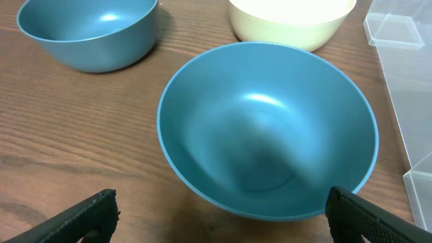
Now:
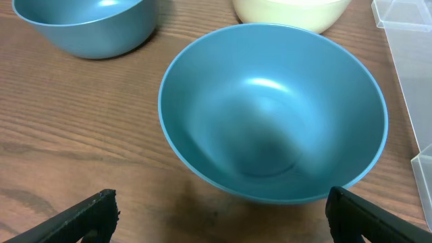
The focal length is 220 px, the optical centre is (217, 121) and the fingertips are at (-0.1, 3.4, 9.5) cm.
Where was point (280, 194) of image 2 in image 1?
[277, 209]
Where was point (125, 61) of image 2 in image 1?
[125, 75]
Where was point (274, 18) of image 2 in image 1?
[271, 37]
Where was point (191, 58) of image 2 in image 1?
[190, 73]
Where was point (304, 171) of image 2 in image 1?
[301, 185]
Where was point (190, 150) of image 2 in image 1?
[187, 165]
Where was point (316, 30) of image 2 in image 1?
[311, 47]
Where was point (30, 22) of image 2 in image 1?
[33, 38]
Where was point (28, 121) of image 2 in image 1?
[27, 134]
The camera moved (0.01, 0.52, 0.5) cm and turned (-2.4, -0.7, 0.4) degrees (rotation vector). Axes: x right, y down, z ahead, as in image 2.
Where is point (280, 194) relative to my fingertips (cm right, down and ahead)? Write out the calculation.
Same point in image 1: (277, 209)
Lens distortion: small
With the camera's turn undone = (277, 209) rotated by (2.4, 0.7, -0.4) degrees = (280, 198)
Parallax in y = 198 - 194 = 4 px, too small to triangulate
Estimated depth ≈ 16.4 cm
Right of the camera = (x - centre x) * depth / focal length = (280 - 217) * 16.4 / 220 = 4.7 cm
Down from the camera = (y - centre y) * depth / focal length = (194 - 121) * 16.4 / 220 = 5.4 cm
Offset = (right, down, depth) - fingertips = (4.7, 5.4, 16.4) - (-0.1, 3.4, 9.5) = (4.8, 2.0, 6.9) cm
Is that point where the fingertips would close? no
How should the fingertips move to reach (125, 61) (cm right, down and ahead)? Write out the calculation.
Same point in image 1: (125, 75)
Lens distortion: small
With the camera's turn undone = (125, 75) rotated by (2.4, 0.7, -0.4) degrees = (127, 66)
Parallax in y = 66 - 61 = 5 px, too small to triangulate
Estimated depth ≈ 28.1 cm
Right of the camera = (x - centre x) * depth / focal length = (125 - 217) * 28.1 / 220 = -11.8 cm
Down from the camera = (y - centre y) * depth / focal length = (61 - 121) * 28.1 / 220 = -7.7 cm
Offset = (right, down, depth) - fingertips = (-11.8, -7.7, 28.1) - (-0.1, 3.4, 9.5) = (-11.7, -11.1, 18.6) cm
Is that point where the fingertips would close? no
